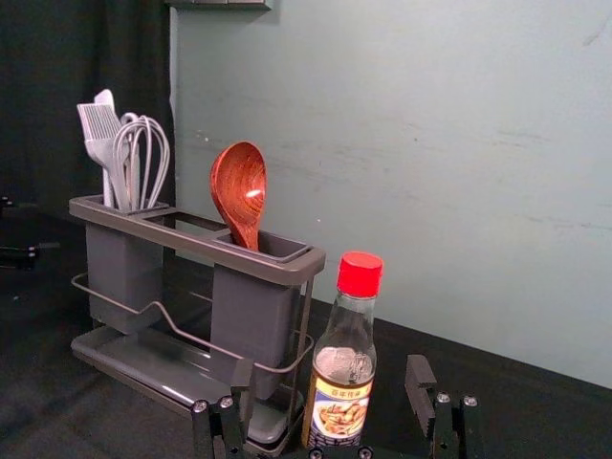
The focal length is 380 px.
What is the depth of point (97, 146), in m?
0.32
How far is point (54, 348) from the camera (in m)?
0.38
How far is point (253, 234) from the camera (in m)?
0.30
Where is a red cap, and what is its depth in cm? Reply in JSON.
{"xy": [360, 274], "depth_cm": 24.7}
